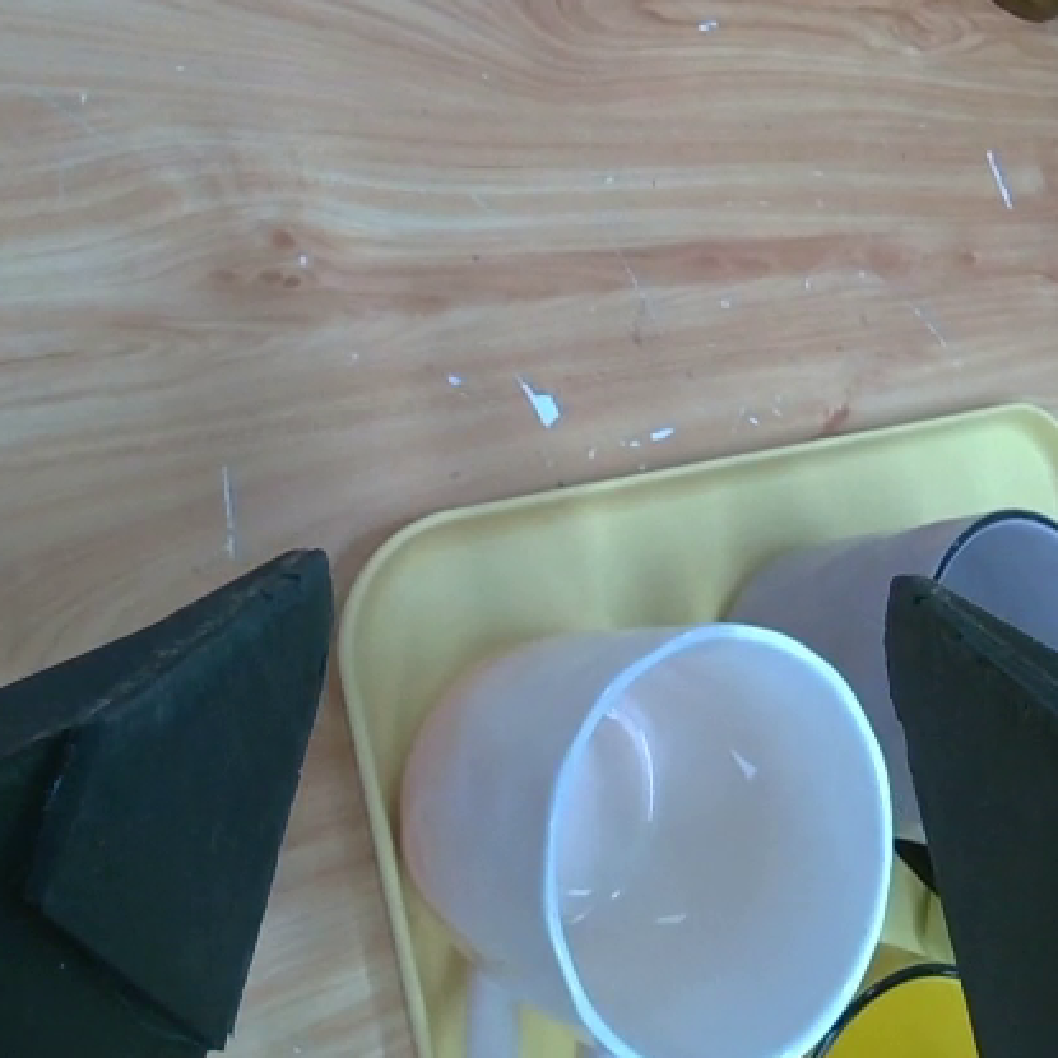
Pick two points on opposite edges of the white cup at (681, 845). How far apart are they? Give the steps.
True size: about 11.2 cm
Opposite edges: (401, 845), (891, 845)
Size in the image = 891 - 401 = 490 px
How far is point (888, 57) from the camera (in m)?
0.401
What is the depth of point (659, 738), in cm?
27.1
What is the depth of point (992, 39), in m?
0.441
